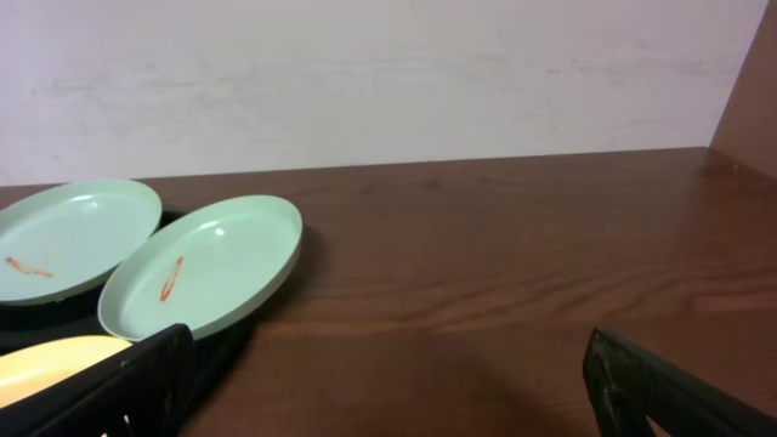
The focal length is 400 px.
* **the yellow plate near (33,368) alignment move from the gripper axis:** Left by 25.6 cm; down by 14.7 cm
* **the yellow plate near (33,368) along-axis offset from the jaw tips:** 13.9 cm
